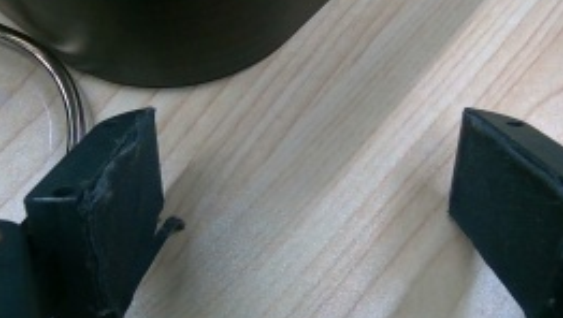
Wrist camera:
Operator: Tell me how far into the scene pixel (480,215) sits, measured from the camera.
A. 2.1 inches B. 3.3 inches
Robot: B
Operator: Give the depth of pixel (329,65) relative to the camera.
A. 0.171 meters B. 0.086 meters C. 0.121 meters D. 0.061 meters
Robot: C
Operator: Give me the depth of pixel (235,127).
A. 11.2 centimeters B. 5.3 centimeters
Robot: A
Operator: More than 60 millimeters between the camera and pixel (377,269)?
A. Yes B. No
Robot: A
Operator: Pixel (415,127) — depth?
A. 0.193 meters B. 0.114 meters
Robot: B
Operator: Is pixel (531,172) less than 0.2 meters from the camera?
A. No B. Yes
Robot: B
